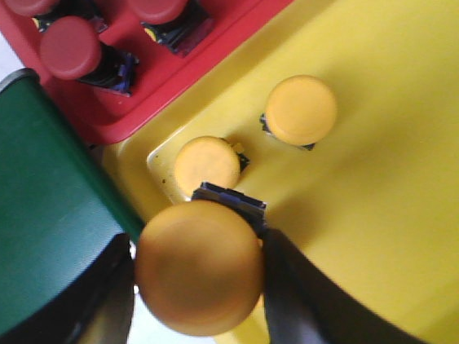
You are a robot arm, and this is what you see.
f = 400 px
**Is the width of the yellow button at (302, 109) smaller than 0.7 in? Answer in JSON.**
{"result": false}

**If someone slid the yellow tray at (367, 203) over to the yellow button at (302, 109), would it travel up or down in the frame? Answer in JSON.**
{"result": "up"}

